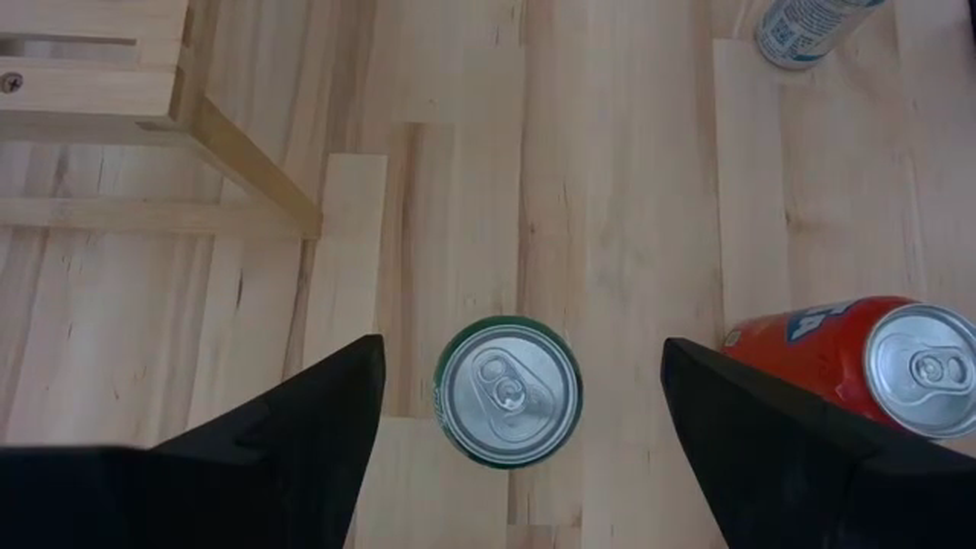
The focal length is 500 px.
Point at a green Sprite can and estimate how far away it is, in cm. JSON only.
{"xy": [507, 378], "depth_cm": 19.7}
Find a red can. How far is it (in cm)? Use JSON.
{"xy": [876, 351], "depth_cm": 20.4}
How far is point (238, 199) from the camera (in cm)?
33.8
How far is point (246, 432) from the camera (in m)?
0.062
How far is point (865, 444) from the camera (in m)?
0.062
